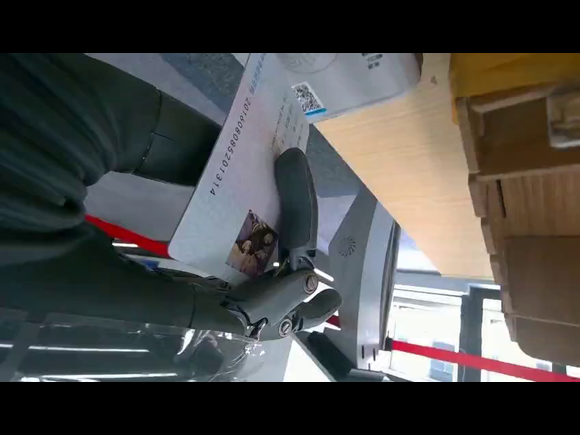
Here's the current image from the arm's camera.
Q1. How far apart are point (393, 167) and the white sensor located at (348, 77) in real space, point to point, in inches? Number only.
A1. 5.4

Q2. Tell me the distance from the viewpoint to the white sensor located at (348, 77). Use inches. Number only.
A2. 6.2

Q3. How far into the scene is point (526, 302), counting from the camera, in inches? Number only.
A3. 6.8

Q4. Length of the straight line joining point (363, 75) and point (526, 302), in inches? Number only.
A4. 6.3

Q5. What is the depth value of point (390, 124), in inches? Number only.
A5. 8.9

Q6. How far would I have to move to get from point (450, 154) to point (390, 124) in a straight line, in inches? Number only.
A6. 2.3

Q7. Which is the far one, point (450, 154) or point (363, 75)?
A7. point (450, 154)

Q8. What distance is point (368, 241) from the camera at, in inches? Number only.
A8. 50.6

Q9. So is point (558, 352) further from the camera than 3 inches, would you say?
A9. Yes

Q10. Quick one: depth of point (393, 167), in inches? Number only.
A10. 10.9

